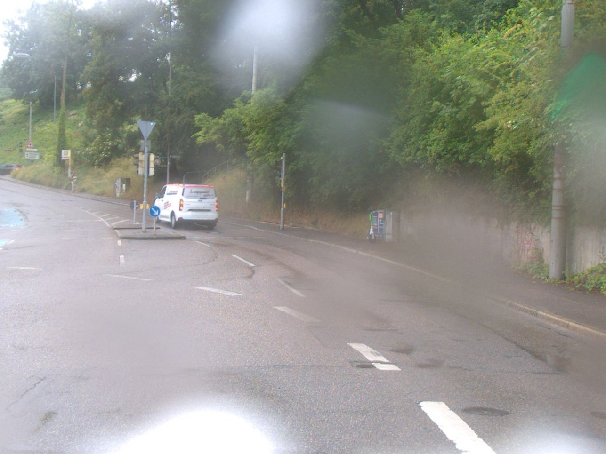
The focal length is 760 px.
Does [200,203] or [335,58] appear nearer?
[335,58]

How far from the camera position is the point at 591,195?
1538 cm

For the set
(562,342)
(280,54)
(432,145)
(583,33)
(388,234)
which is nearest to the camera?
(562,342)

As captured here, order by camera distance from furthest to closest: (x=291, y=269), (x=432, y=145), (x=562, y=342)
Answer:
1. (x=432, y=145)
2. (x=291, y=269)
3. (x=562, y=342)

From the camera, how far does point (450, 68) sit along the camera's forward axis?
65.3 feet

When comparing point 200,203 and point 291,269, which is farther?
point 200,203

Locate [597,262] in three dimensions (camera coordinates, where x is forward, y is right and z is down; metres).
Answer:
(15.33, 5.87, 0.67)

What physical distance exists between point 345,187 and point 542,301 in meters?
20.6

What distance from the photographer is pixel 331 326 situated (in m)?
10.4

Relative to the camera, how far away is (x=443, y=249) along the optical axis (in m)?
23.0

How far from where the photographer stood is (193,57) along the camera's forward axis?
58.6 meters

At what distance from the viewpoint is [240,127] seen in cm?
4116

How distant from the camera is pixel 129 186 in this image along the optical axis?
58449 mm

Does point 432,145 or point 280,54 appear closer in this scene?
point 432,145

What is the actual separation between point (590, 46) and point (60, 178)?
63.6m

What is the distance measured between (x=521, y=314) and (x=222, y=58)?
149ft

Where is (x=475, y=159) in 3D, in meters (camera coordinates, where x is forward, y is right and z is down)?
(19.88, 4.49, -1.68)

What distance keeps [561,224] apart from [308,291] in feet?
19.2

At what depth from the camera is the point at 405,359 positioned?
843 cm

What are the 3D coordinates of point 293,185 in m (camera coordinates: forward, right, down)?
(36.71, -0.47, -1.91)

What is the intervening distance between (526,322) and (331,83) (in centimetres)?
2158

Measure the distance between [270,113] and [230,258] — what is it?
16.3m

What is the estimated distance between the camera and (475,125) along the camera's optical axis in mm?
20427
